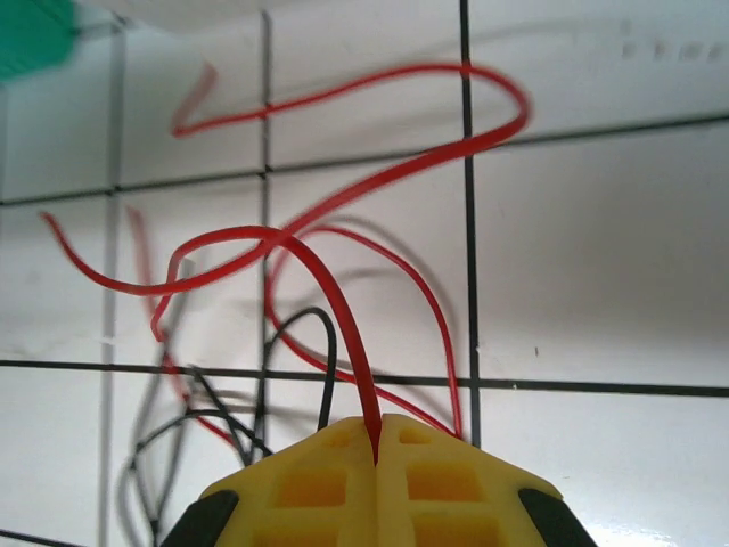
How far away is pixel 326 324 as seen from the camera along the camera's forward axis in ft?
0.68

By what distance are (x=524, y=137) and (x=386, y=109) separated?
0.06 m

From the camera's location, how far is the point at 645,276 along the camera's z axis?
0.17 m

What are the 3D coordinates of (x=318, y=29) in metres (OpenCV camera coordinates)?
(-0.023, -0.123, 0.221)

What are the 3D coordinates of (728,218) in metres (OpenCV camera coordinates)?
(0.133, -0.022, 0.162)

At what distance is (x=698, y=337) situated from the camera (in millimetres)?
163

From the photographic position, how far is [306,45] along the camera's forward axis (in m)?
0.22

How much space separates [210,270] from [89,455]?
0.13 meters

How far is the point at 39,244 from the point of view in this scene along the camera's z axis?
0.897 feet

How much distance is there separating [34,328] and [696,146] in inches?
13.76

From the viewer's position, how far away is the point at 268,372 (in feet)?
0.71

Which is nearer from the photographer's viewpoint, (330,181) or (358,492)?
(358,492)

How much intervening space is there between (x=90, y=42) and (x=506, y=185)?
0.26 m

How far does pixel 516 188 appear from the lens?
186 mm

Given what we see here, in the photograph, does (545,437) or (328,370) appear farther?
(328,370)

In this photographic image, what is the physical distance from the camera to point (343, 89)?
214mm

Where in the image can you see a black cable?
(329,341)

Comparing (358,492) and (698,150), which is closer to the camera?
(358,492)

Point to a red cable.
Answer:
(321, 269)
